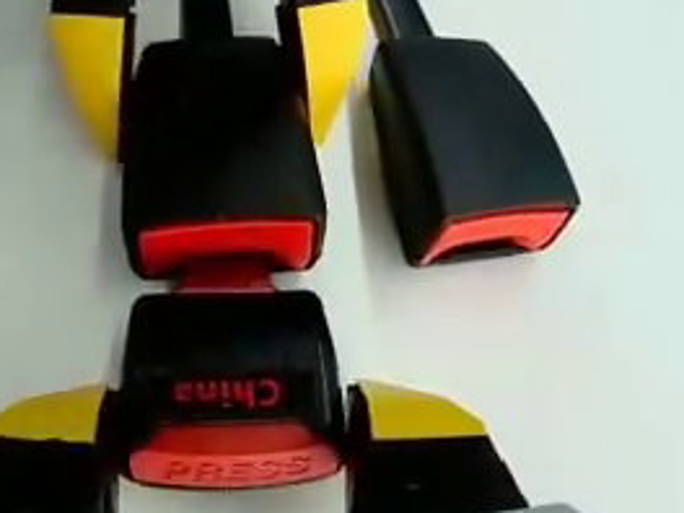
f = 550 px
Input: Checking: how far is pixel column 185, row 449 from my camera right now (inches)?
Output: ~4.3in
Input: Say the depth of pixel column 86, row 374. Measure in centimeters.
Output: ~12.9cm
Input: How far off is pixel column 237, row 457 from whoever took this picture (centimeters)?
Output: ~11.0cm
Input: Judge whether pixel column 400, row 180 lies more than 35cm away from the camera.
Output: no
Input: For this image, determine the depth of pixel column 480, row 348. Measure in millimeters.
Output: ~156mm
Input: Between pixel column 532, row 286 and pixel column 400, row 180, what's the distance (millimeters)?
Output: ~55mm
